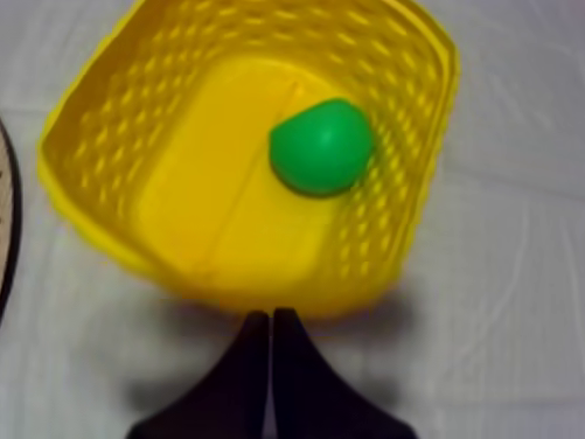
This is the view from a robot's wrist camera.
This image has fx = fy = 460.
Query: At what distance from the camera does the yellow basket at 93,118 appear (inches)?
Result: 9.1 in.
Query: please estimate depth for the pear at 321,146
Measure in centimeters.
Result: Its depth is about 26.3 cm.
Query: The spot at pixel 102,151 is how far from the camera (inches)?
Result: Approximately 9.7 in.
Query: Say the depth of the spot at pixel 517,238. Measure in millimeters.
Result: Approximately 325 mm.
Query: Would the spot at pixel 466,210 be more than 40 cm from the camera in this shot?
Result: no
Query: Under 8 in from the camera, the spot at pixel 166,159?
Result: no
